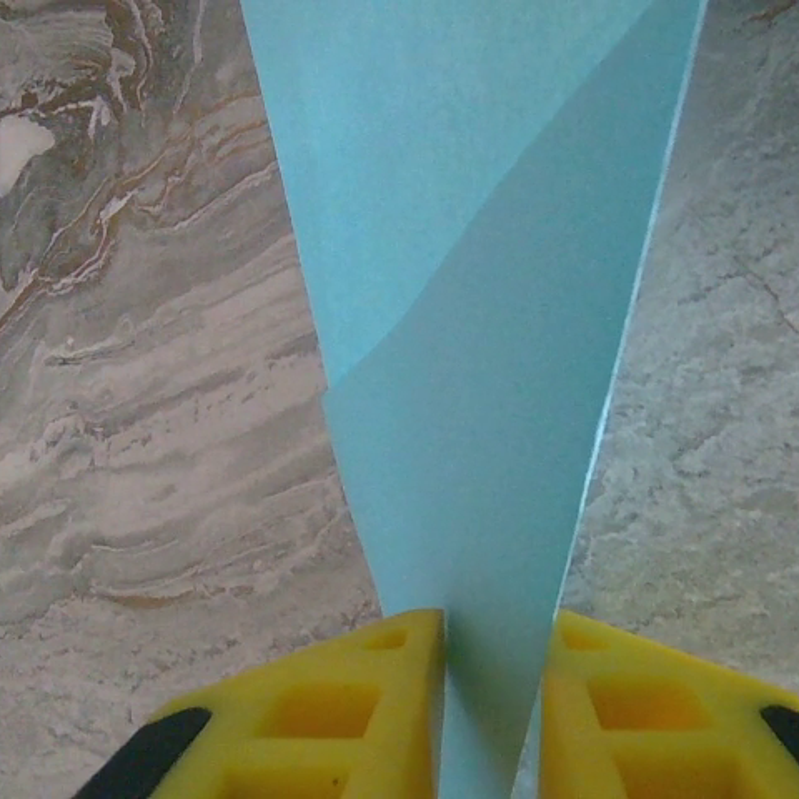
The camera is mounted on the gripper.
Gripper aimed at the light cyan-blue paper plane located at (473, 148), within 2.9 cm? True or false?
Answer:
false
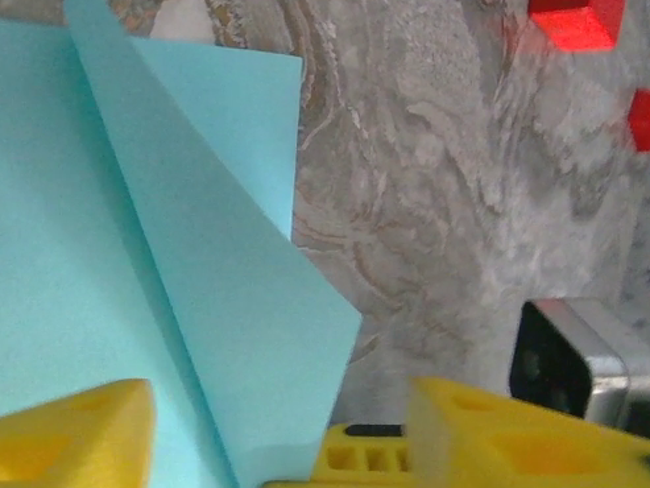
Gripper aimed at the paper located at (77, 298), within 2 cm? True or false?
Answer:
false
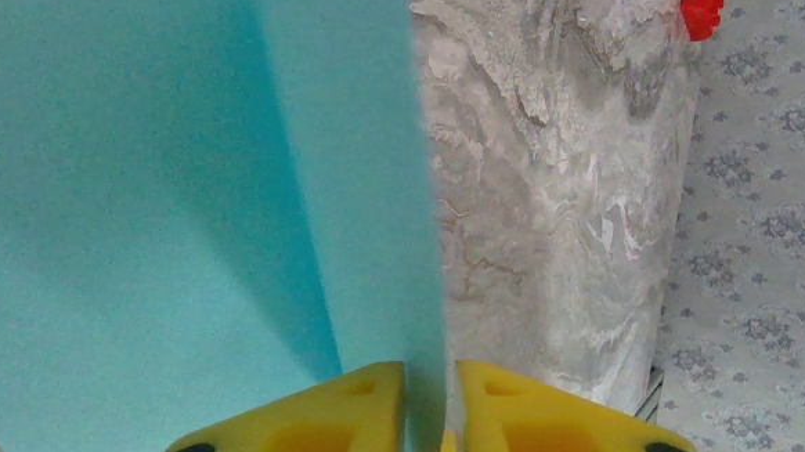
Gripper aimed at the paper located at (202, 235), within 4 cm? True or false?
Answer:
false
